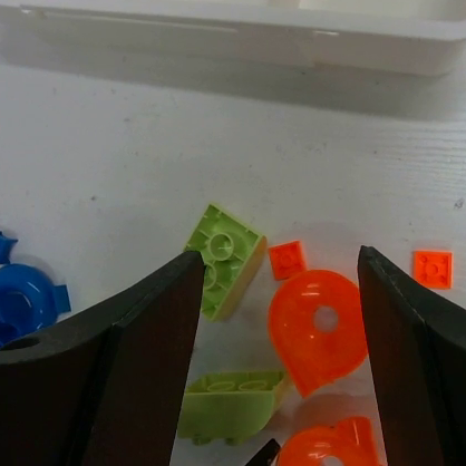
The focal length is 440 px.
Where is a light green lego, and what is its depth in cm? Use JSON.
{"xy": [232, 248], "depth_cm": 20.2}
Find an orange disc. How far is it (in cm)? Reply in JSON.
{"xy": [317, 355], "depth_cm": 19.6}
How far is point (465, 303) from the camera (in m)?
0.192
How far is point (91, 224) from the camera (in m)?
0.250
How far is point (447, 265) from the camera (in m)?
0.193
